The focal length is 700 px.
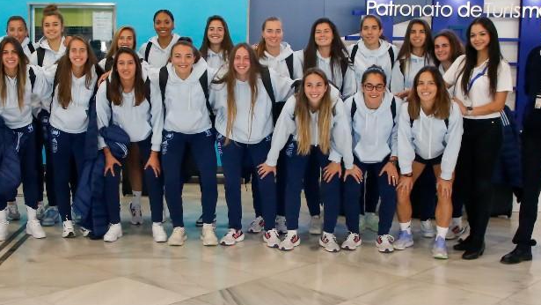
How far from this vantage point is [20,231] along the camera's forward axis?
507cm

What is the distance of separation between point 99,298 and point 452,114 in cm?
247

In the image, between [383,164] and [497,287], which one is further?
[383,164]

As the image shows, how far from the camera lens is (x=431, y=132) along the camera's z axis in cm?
468

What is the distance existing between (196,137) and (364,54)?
59.0 inches

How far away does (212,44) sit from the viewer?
5431mm

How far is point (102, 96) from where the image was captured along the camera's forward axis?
15.4 ft

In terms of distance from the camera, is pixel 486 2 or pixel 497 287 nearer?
pixel 497 287

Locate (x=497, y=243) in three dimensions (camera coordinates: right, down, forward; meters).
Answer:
(1.58, 0.63, 5.16)

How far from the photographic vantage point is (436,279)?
13.8ft

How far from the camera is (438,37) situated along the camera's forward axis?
16.8 feet

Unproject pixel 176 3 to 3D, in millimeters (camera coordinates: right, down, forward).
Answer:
(-998, -1573, 7349)

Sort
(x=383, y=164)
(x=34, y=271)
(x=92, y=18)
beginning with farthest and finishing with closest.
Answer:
1. (x=92, y=18)
2. (x=383, y=164)
3. (x=34, y=271)

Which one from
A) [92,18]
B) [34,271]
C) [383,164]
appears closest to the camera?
[34,271]

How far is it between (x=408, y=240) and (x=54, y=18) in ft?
10.2

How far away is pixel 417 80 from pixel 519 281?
1.35 metres

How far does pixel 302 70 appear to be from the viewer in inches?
203

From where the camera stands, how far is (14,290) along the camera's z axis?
3.74m

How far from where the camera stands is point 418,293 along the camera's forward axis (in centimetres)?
393

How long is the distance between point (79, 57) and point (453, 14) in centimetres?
469

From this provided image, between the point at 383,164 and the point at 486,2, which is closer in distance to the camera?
the point at 383,164

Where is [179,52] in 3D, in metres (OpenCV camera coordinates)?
(-0.60, -0.66, 4.59)

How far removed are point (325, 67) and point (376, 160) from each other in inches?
32.5
